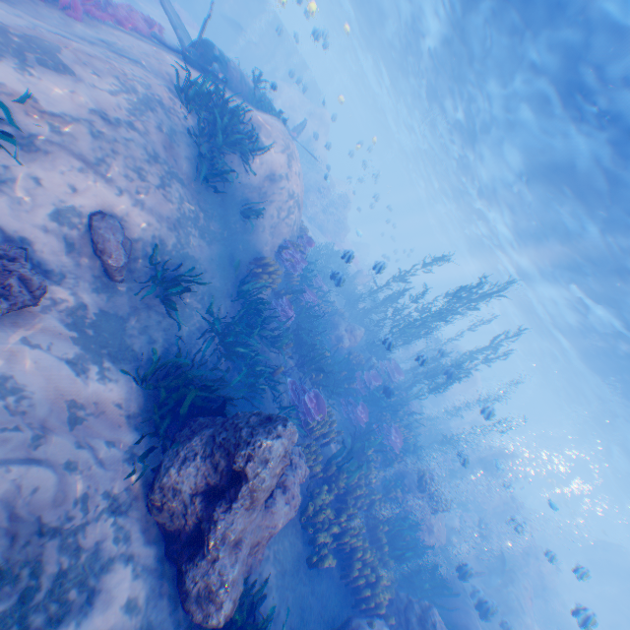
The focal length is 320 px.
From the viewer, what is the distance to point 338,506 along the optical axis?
8828 millimetres

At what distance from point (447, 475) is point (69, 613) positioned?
21914 mm

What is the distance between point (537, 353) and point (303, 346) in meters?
39.7

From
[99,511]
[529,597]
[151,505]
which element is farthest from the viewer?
[529,597]

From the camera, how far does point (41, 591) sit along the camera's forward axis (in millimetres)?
3084

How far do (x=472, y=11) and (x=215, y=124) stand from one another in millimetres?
13139

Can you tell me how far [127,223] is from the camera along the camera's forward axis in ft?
21.1

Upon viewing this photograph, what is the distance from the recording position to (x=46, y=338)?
15.4ft

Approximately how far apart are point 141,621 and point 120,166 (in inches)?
291

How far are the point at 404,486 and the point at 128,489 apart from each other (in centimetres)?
1115

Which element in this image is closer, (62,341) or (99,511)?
(99,511)

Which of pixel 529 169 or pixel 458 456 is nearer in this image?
pixel 458 456

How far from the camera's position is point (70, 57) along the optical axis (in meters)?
6.26

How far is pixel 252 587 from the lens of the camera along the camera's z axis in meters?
5.32

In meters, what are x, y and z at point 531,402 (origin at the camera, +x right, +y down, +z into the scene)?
(42.36, 17.08, 61.75)

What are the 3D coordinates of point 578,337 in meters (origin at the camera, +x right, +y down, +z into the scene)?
(19.72, 1.66, 23.59)

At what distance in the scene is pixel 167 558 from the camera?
454 cm

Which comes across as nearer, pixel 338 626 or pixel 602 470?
pixel 338 626

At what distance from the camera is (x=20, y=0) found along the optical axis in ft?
24.2

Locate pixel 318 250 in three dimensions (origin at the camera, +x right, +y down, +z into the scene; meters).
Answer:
(0.23, -4.26, 20.83)

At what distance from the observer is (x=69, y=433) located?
4.19 m

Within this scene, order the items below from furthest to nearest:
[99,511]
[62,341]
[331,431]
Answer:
[331,431] > [62,341] > [99,511]

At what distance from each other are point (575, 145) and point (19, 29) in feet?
56.1
